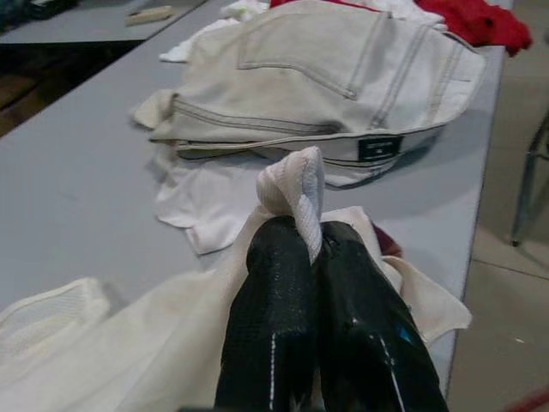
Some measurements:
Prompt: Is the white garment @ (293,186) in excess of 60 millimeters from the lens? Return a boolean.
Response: true

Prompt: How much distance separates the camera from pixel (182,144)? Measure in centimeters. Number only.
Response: 35.3

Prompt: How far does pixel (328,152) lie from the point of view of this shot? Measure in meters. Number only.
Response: 0.322

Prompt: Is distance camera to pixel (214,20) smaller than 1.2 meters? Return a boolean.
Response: true

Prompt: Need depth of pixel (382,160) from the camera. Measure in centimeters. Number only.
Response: 32.0

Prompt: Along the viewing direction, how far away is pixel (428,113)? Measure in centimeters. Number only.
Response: 33.1

